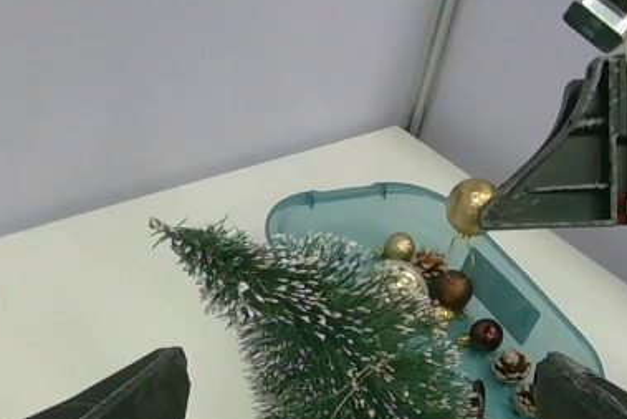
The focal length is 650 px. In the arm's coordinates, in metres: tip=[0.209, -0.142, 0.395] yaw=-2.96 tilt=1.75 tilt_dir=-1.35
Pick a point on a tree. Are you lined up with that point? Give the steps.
Tree: pixel (361, 393)
Spot straight below the gripper: below the picture
Gap right in the picture ≈ 0.012 m
Gap up in the picture ≈ 0.050 m
Picture right, in the arm's axes = (cos(yaw), sin(yaw)) = (cos(-2.96), sin(-2.96)) = (-0.984, -0.181)
Picture up, in the arm's axes = (-sin(yaw), cos(yaw)) = (0.181, -0.984)
Move = gap right · picture right + gap up · picture up = 0.012 · (-0.984, -0.181) + 0.050 · (0.181, -0.984) = (-0.003, -0.051) m
Goal = tip + move = (0.209, -0.142) + (-0.003, -0.051) = (0.206, -0.193) m
Length of the move = √((-0.003)² + (-0.051)²) = 0.051 m
Lined up (within 0.02 m)? 0.051 ≥ 0.02, so no
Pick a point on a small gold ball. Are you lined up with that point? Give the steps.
Small gold ball: pixel (467, 201)
Spot straight below the gripper: below the picture
Gap right in the picture ≈ 0.083 m
Gap up in the picture ≈ 0.243 m
Picture right, in the arm's axes = (cos(yaw), sin(yaw)) = (cos(-2.96), sin(-2.96)) = (-0.984, -0.181)
Picture up, in the arm's axes = (-sin(yaw), cos(yaw)) = (0.181, -0.984)
Move = gap right · picture right + gap up · picture up = 0.083 · (-0.984, -0.181) + 0.243 · (0.181, -0.984) = (-0.038, -0.254) m
Goal = tip + move = (0.209, -0.142) + (-0.038, -0.254) = (0.171, -0.396) m
Length of the move = √((-0.038)² + (-0.254)²) = 0.257 m
Lined up (within 0.02 m)? 0.257 ≥ 0.02, so no
